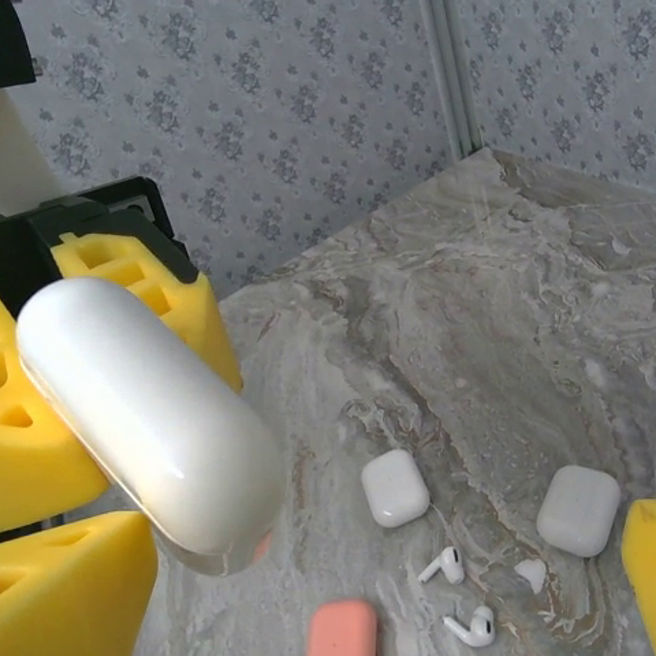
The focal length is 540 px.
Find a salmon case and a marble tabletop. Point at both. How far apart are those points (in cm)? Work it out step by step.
Salmon case: pixel (343, 629), depth ≈ 33.1 cm
Marble tabletop: pixel (600, 342), depth ≈ 47.2 cm
Offset across the image ≈ 27.9 cm
Depth offset = 47.2 - 33.1 = 14.1 cm
Straight-line distance = √(offset across the image² + depth offset²) = √(27.9² + 14.1²) = 31.3 cm
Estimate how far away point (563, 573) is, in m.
0.34
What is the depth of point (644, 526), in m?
0.09
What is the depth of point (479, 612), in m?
0.33
